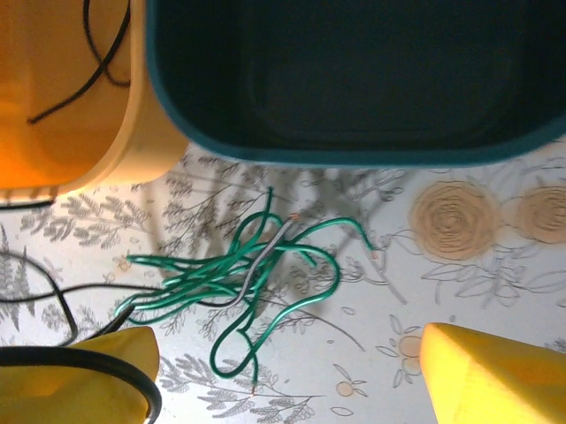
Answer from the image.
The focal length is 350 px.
(1) Give an estimate of the distance between the surface at 378,405 and the surface at 222,29.
1. 21.0 centimeters
2. 41.8 centimeters
3. 83.3 centimeters
4. 10.5 centimeters
Solution: 1
(2) How far back from the surface at 222,29 is the surface at 75,61 along the optical axis?
1. 1.4 centimeters
2. 0.8 centimeters
3. 4.9 centimeters
4. 2.6 centimeters
Solution: 3
(3) please estimate depth for the surface at 378,405
1. 17.6 centimeters
2. 29.9 centimeters
Solution: 1
(4) Need depth of the surface at 527,59 from the camera.
1. 9.6 centimeters
2. 14.6 centimeters
Solution: 2
